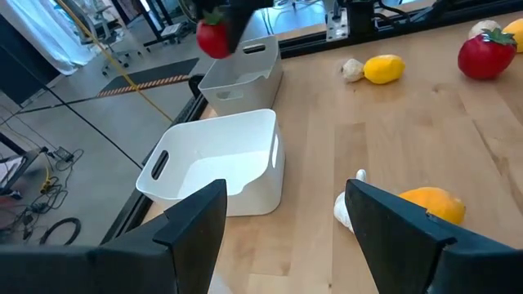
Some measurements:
Distance from the fingertips to the tomato at pixel <487, 52>: forty-four centimetres.
For the fingertips to be even with the yellow lemon at pixel <384, 68>, the arm must advance thirty-eight centimetres.
The up/down offset of the yellow lemon at pixel <384, 68> from the tool axis, in the end effector's frame, is three centimetres up.
The horizontal offset in the image from the tool tip to the yellow lemon at pixel <384, 68> is twenty centimetres right.
